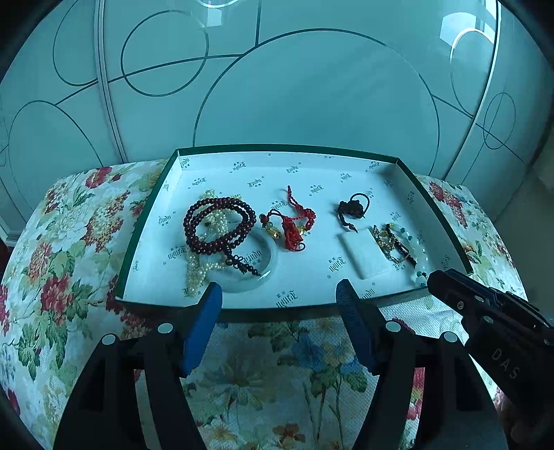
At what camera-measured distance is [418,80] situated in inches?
9.20

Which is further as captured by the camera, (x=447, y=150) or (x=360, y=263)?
(x=447, y=150)

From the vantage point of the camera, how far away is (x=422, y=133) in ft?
1.03

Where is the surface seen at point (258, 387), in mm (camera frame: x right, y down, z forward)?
(-14, 109, 119)

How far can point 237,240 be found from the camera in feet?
0.59

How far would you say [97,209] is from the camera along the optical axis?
8.27 inches

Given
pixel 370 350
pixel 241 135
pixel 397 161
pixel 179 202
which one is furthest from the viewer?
pixel 241 135

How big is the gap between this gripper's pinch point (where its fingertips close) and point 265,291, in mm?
43

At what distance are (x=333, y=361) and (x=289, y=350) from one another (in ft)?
0.11

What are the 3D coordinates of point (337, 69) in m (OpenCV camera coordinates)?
(0.086, -0.240, 0.238)

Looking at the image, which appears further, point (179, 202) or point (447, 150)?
point (447, 150)

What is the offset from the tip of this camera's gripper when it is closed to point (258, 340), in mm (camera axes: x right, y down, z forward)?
(-15, 46, 13)

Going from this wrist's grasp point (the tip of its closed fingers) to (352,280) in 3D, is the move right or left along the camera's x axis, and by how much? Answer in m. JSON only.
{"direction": "right", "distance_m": 0.067}

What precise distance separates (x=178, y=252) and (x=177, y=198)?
0.258ft

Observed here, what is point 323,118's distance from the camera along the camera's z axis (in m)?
0.30

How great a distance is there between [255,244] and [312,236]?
58 millimetres

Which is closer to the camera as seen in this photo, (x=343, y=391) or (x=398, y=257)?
(x=343, y=391)

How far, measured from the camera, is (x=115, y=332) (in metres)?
0.12

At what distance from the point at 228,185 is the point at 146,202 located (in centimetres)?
10.4

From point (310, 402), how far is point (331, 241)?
0.15 m

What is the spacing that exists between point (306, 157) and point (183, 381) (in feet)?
0.93

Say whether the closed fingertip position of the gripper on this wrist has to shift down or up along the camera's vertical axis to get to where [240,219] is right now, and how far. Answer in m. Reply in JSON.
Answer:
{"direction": "up", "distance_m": 0.046}

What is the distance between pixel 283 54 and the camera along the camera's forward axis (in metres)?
0.22

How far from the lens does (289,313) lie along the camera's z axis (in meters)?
0.13

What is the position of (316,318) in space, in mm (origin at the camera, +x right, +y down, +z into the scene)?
(29, 68, 155)

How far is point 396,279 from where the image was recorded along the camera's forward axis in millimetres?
184

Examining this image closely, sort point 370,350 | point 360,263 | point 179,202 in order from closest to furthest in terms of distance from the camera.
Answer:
1. point 370,350
2. point 360,263
3. point 179,202
